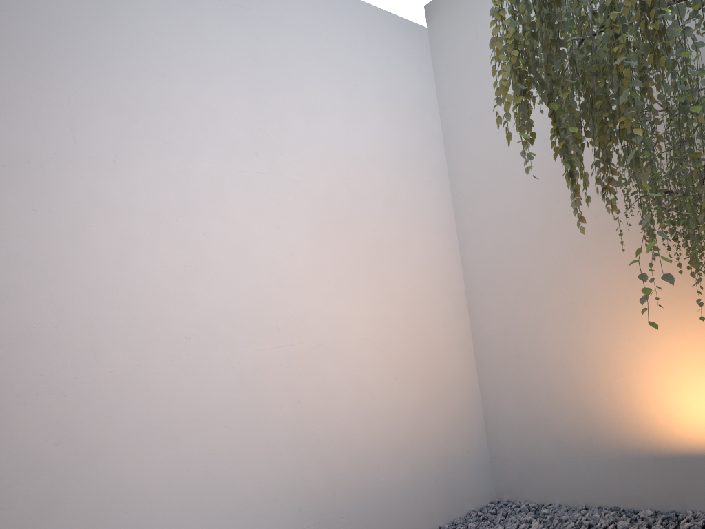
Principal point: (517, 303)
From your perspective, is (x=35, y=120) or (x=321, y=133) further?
(x=321, y=133)

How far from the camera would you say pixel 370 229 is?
132 inches

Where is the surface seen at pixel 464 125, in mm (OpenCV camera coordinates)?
(-358, -1167, 3799)

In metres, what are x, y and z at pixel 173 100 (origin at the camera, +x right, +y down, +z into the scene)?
(-1.57, -0.92, 2.62)

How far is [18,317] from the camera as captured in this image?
209 centimetres

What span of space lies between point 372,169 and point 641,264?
5.50 ft

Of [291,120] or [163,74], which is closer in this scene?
[163,74]

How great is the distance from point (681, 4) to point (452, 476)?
287 cm

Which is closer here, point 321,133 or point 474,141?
point 321,133

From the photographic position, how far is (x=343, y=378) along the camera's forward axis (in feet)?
10.0

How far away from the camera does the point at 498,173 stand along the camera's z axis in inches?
143

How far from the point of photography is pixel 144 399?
92.4 inches

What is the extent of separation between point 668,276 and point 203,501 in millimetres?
2222

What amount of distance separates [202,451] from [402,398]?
43.0 inches

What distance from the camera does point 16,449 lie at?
203 centimetres

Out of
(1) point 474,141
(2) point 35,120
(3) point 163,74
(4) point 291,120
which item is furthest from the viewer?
(1) point 474,141

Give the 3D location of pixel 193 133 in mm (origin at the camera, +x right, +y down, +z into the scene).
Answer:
(-1500, -784, 2666)

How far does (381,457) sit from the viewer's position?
124 inches

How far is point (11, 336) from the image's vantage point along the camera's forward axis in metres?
2.07

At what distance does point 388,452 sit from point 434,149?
6.42 ft

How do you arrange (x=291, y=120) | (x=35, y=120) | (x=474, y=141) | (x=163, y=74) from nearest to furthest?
(x=35, y=120)
(x=163, y=74)
(x=291, y=120)
(x=474, y=141)

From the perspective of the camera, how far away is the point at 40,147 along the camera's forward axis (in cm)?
222

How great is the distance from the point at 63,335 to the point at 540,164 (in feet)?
7.88
